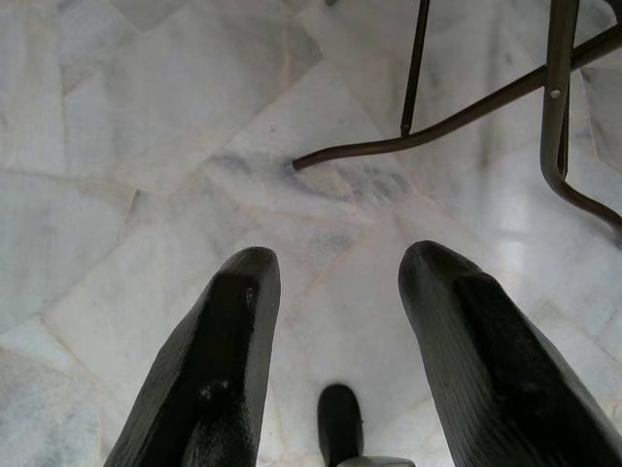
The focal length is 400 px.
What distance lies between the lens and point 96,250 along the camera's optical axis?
0.739 metres

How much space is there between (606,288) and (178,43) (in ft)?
3.249

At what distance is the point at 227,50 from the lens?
86.8 centimetres

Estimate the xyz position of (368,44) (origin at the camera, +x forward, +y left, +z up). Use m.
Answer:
(0.866, -0.121, 0.416)

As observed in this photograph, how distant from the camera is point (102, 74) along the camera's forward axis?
2.810 ft

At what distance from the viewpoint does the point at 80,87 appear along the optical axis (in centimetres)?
84.9

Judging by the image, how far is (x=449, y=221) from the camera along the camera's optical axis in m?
0.738

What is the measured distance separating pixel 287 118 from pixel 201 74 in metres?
0.219

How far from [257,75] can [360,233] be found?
0.415m

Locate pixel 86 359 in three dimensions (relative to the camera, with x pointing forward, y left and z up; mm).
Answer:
(687, 397, -219)

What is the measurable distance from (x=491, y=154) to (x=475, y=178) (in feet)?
0.210

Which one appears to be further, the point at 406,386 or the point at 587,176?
the point at 587,176

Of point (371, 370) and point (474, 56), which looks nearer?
point (371, 370)

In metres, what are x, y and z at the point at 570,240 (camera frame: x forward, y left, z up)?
(0.728, -0.476, -0.013)

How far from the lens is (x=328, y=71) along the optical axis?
850 millimetres

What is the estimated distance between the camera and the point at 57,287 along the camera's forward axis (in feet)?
2.368

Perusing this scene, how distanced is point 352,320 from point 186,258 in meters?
0.323

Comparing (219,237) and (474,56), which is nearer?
(219,237)

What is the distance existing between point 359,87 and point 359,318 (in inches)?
18.89

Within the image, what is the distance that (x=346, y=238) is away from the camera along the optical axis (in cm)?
73.2

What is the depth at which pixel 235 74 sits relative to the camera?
85.1cm
